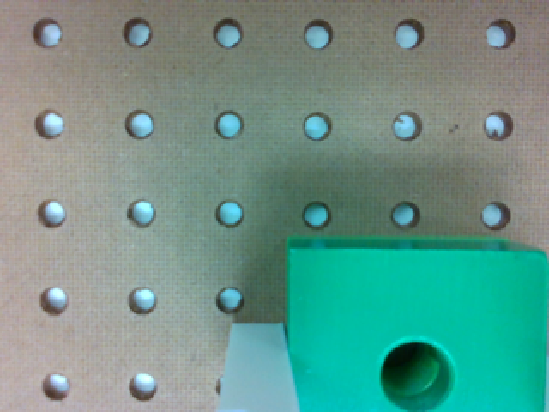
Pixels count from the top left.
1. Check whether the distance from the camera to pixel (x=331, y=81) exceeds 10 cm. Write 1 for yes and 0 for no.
1
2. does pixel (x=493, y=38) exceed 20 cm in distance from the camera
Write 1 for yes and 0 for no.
0
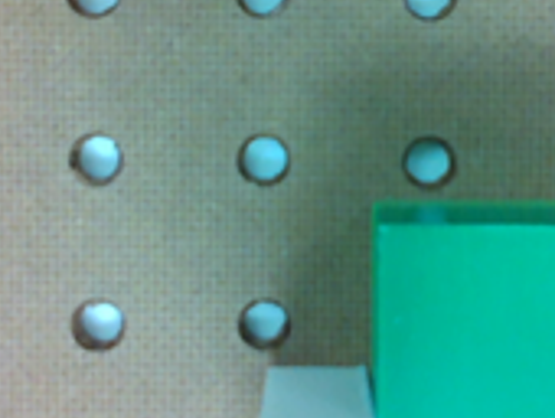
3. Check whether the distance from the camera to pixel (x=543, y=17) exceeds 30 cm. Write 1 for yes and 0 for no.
0
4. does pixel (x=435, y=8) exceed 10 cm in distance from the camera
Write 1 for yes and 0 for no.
1
